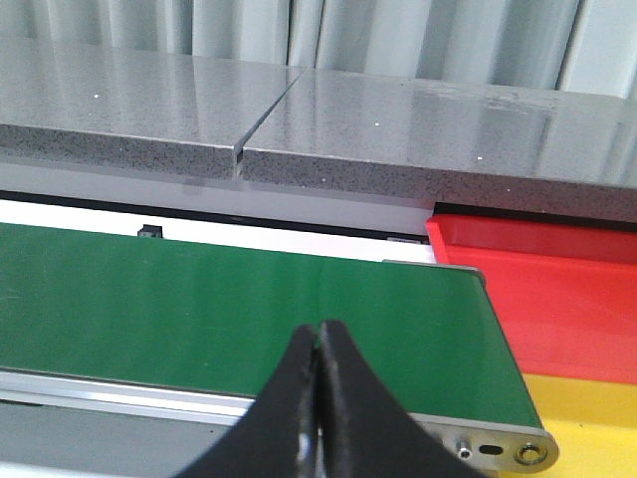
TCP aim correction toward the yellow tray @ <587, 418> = right: 178 millimetres, down: 161 millimetres
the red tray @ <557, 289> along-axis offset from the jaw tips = 328 millimetres
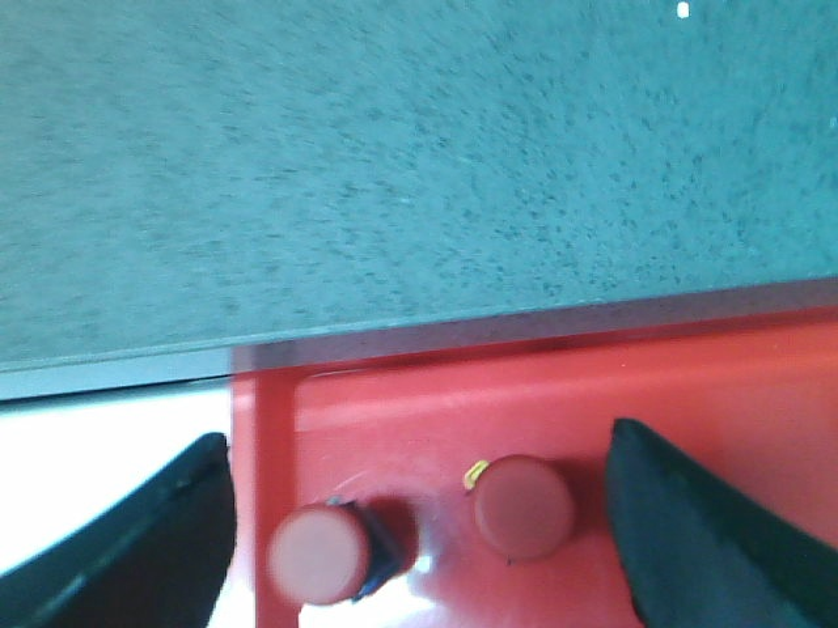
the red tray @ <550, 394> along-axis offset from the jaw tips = 179 millimetres
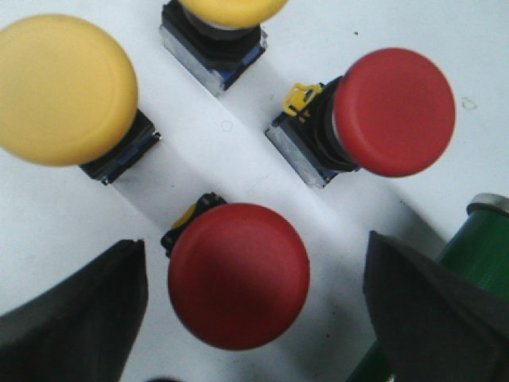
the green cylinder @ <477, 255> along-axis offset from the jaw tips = 12 millimetres
